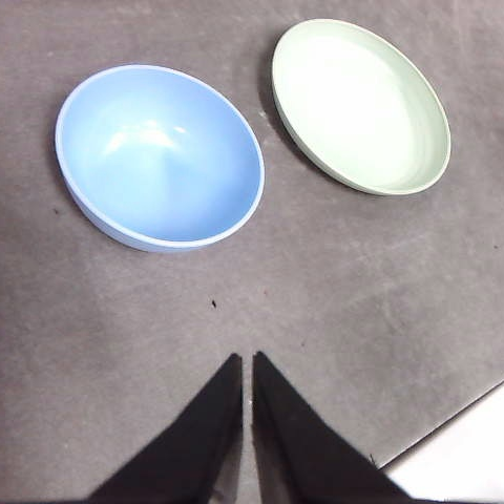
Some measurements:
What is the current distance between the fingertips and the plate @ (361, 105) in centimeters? 42.5 cm
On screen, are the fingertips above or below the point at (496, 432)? above
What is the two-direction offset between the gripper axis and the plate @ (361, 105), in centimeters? 11.5 cm to the right, then 4.1 cm up
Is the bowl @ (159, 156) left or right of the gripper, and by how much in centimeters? 6.8 cm to the left
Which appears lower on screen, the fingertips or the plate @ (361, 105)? the fingertips
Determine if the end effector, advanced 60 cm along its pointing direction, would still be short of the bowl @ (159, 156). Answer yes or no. no
